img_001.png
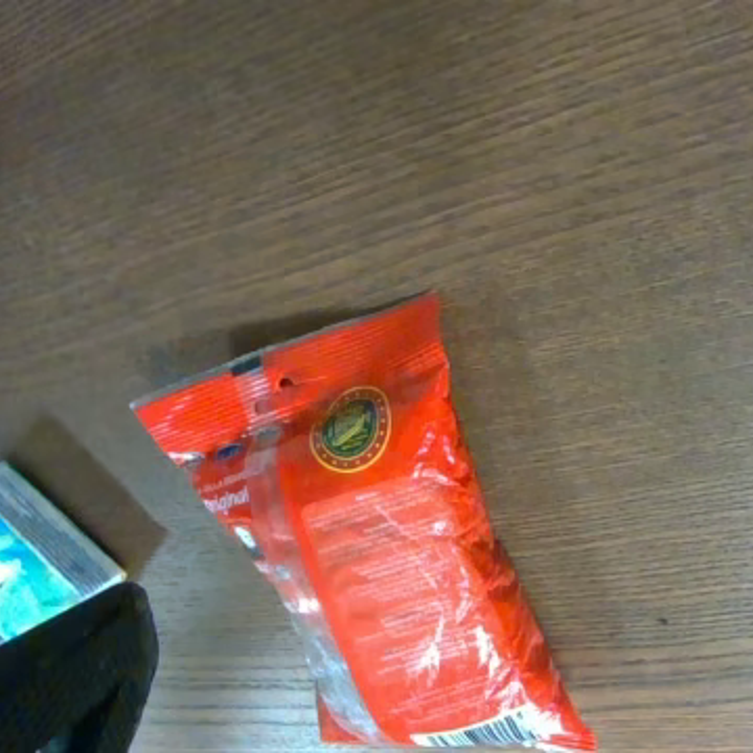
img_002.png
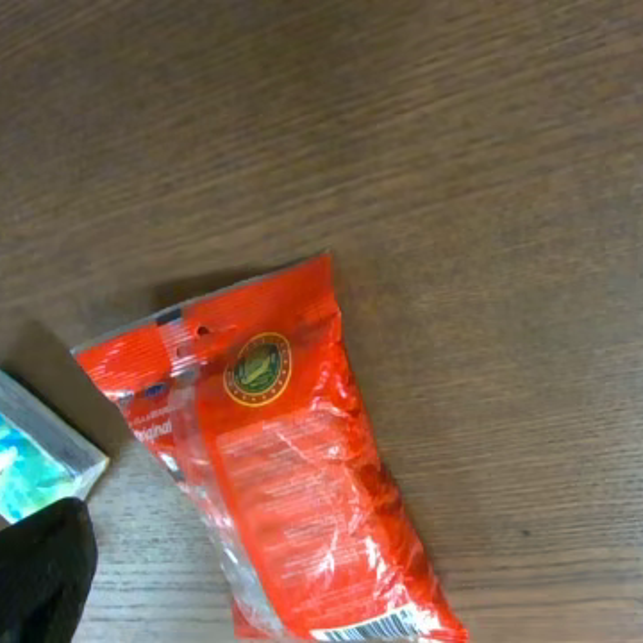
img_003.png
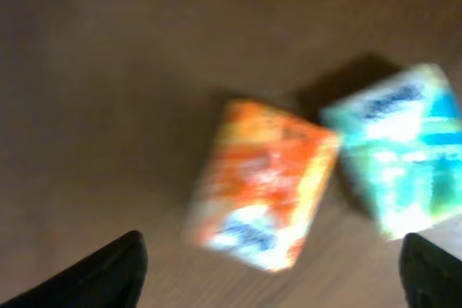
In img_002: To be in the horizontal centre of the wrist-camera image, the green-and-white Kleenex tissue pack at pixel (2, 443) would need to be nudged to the right.
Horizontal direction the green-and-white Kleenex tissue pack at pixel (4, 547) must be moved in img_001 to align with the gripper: right.
